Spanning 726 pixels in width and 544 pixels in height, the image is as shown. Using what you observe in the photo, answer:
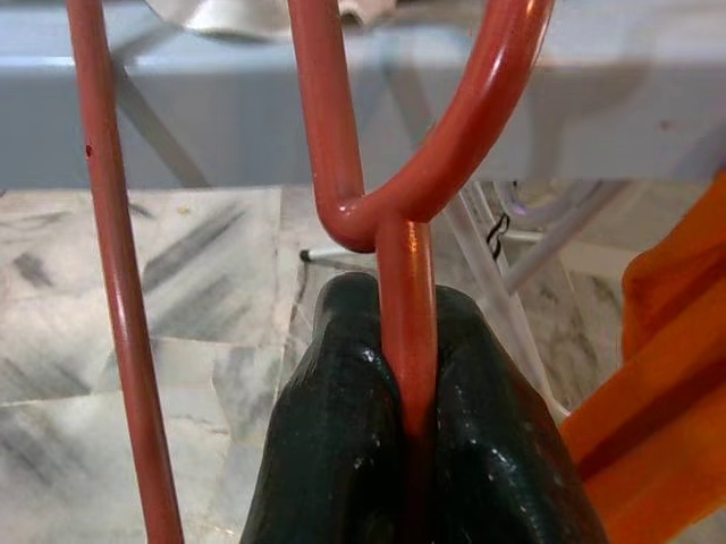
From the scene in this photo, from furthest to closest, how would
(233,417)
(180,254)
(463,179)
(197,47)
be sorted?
(180,254), (233,417), (197,47), (463,179)

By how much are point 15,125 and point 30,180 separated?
0.062 ft

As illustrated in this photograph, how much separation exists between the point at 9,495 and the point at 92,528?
0.164 metres

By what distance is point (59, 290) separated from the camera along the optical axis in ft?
3.375

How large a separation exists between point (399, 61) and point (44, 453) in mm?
964

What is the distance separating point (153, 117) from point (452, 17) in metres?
0.088

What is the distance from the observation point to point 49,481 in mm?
769

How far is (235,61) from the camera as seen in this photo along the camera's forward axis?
0.394 ft

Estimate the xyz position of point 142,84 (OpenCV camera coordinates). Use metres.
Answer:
(-0.060, -0.050, 0.122)

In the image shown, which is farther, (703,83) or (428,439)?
(703,83)

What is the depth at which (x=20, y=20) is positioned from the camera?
0.411 feet

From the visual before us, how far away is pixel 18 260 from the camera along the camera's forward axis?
3.583 feet

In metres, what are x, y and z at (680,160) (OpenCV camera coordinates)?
(0.100, -0.036, 0.145)

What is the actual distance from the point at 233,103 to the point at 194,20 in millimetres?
23

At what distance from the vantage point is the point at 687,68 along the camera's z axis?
0.414 ft

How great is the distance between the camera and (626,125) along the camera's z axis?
0.136 metres

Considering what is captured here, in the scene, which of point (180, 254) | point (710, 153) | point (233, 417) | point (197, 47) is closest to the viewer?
point (197, 47)

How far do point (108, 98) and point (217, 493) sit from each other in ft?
2.532

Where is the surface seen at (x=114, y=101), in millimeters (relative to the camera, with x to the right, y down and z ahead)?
(-68, -46, 122)

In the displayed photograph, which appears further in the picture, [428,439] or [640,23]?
[640,23]

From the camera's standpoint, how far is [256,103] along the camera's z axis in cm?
12.7

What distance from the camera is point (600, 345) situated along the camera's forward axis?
3.001ft

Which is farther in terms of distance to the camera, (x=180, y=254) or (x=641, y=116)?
(x=180, y=254)
